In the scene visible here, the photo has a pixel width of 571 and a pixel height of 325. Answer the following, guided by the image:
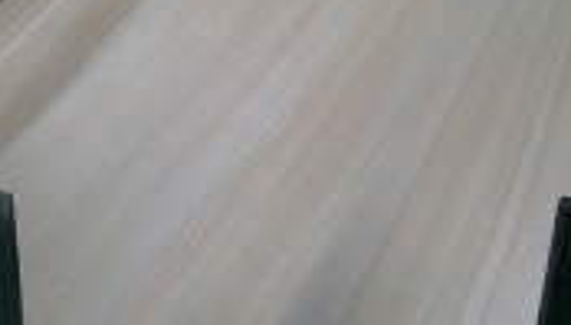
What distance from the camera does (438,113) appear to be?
0.185m

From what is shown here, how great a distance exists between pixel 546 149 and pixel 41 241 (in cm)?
12.6

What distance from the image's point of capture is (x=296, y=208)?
16.2cm

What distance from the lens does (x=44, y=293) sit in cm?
14.0

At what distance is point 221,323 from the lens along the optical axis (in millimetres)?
145

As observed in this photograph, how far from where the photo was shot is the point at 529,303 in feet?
0.535

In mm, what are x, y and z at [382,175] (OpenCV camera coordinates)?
(22, 3, 172)

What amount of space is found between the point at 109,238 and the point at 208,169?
0.028 meters

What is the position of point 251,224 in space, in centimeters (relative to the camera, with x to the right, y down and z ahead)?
(-0.8, 1.4, 15.8)

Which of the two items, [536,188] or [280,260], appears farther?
[536,188]

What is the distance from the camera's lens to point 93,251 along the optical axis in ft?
0.481

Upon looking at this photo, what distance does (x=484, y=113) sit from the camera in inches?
7.43

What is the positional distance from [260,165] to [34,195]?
51mm

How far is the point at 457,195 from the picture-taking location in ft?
0.570

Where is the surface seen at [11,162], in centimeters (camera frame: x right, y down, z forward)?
(-6.1, 0.0, 15.2)

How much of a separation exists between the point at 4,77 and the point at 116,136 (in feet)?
0.100

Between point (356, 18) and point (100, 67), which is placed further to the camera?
point (356, 18)

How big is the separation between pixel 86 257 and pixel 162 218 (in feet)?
0.061

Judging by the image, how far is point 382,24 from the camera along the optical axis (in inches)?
7.75
